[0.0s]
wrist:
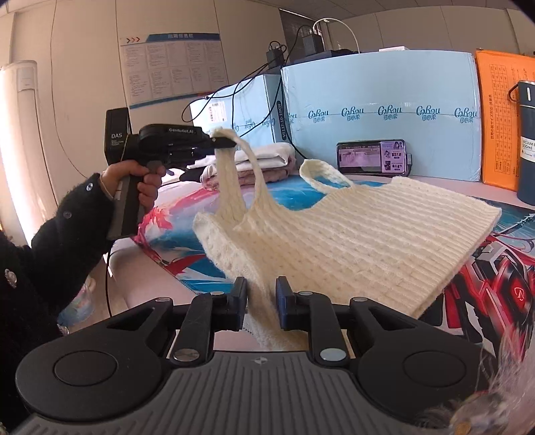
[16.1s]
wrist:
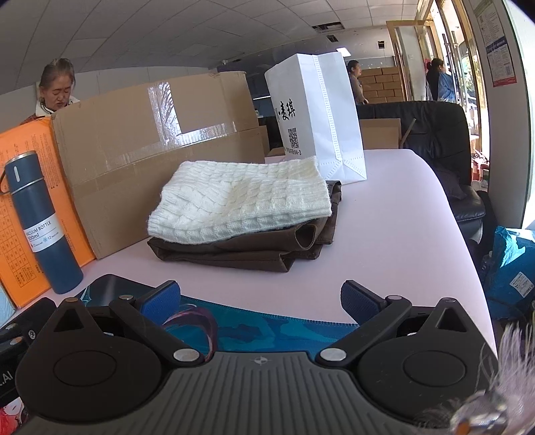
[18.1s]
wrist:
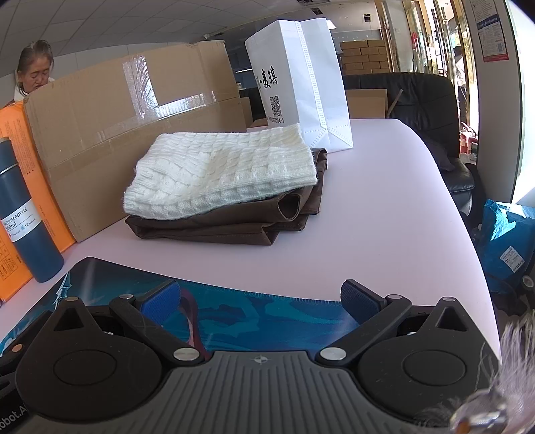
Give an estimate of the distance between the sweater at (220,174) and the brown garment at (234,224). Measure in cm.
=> Approx. 6.5 centimeters.
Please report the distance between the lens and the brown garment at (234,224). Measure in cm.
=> Approx. 24.6 centimeters.
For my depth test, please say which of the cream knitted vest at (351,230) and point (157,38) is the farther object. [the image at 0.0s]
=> Point (157,38).
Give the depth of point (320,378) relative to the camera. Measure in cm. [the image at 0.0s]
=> Approx. 4.8 centimeters.
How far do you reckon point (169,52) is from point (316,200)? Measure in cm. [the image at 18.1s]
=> Approx. 38.9 centimeters.
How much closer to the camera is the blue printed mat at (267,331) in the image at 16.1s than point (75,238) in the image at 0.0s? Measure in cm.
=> 8.3 centimeters.
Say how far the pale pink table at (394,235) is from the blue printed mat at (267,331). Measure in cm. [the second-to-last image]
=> Approx. 19.5 centimeters.
